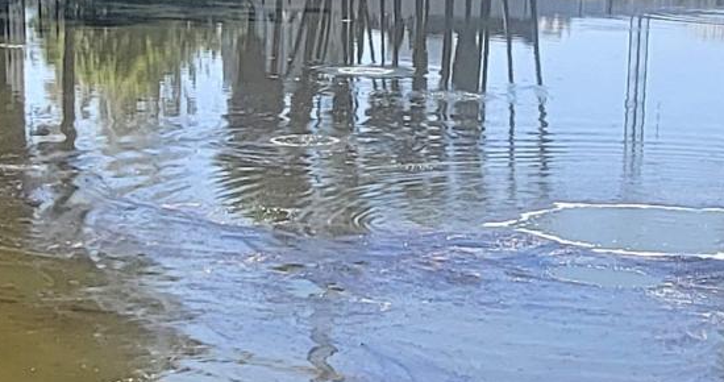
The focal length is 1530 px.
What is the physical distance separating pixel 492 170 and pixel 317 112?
2.64 metres

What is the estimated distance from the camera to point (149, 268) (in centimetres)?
645

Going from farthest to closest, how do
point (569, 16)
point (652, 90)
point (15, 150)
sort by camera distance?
point (569, 16) > point (652, 90) > point (15, 150)

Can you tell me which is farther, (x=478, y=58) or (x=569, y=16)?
(x=569, y=16)

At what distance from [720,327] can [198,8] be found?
1672 cm

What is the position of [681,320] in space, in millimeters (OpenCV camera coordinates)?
(1213, 493, 5854)

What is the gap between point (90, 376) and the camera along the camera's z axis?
507cm

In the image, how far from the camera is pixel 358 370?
520 centimetres

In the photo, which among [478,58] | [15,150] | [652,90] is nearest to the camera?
[15,150]

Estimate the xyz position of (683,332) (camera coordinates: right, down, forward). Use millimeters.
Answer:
(1193, 525, 5712)

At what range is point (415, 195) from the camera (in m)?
8.09

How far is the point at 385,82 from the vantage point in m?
13.2

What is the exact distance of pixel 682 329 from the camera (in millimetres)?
5743

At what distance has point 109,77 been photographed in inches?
517

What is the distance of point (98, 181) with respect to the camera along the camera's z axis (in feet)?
27.1

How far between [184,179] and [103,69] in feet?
18.5

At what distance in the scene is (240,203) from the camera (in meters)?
7.80

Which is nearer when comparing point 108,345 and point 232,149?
point 108,345

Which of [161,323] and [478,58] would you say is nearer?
[161,323]

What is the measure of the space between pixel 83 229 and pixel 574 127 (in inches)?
178

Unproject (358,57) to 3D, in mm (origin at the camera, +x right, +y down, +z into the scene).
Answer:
(-34, -1341, 15432)

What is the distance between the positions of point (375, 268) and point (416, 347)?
1104 millimetres

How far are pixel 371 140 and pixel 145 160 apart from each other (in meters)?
1.64
